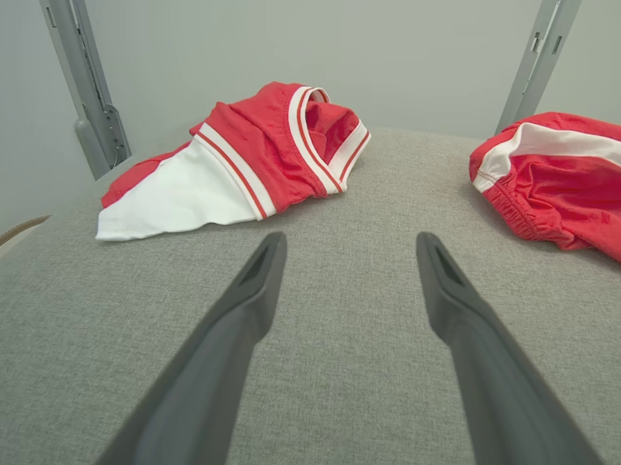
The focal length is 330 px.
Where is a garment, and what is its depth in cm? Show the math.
Location: (271, 153)
Opposite edges: (103, 207), (358, 119)
Size in the image = √((358 − 103)² + (207 − 119)²) = 270 px
Actual size ≈ 24.6 cm
Distance from the camera = focal length × actual size / size in the image = 330 × 24.6 / 270 = 30.1 cm
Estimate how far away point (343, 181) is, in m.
0.328
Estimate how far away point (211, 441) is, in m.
0.060
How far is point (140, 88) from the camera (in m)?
0.779
